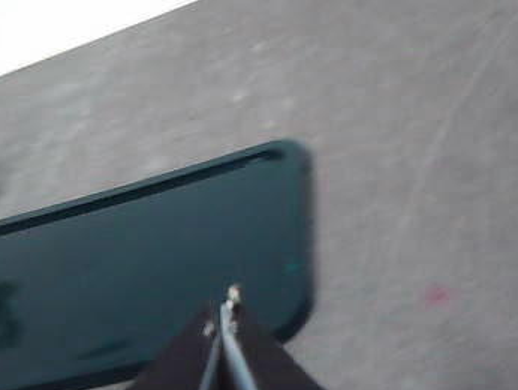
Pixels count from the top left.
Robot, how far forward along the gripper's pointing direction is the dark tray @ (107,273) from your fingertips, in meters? 0.234 meters
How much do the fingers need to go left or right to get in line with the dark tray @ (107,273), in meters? Left by 0.065 meters
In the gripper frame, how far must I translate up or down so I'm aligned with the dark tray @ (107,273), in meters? Down by 0.110 meters
